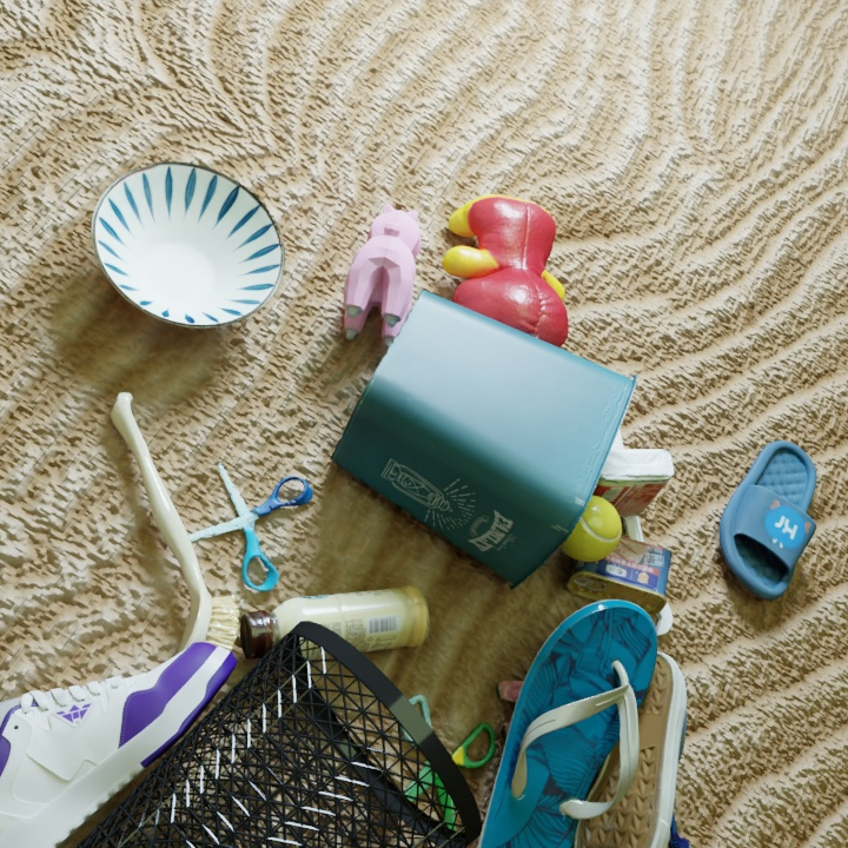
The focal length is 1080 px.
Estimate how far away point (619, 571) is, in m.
1.070
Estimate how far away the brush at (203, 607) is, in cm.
93.2
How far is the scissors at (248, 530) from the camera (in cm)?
98.7
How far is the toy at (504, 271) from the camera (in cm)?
117.1
